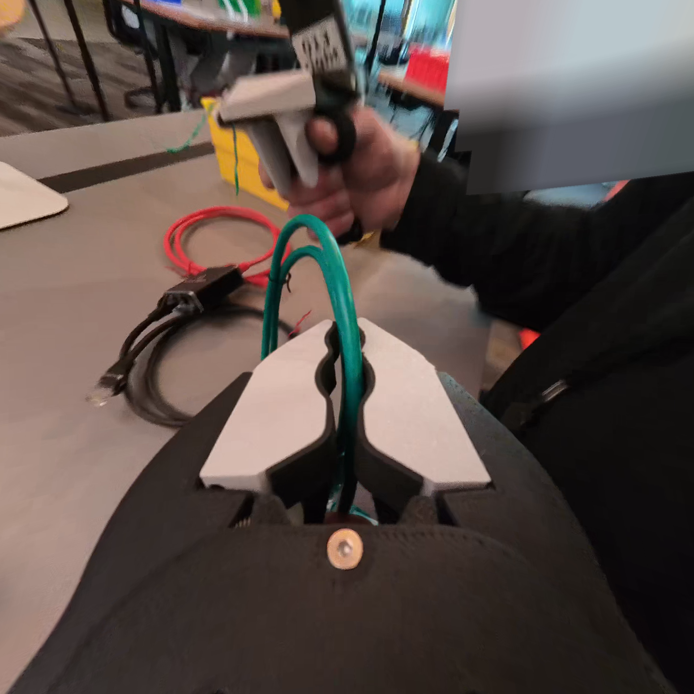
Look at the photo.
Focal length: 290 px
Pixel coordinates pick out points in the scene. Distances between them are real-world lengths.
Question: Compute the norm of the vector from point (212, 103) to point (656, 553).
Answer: about 624 mm

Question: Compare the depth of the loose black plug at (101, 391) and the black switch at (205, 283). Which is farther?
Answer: the black switch

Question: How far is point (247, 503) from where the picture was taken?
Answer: about 60 mm

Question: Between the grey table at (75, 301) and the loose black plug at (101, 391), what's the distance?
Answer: about 134 mm

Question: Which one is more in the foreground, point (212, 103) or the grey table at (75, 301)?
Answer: the grey table at (75, 301)

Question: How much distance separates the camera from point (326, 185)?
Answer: about 234 mm

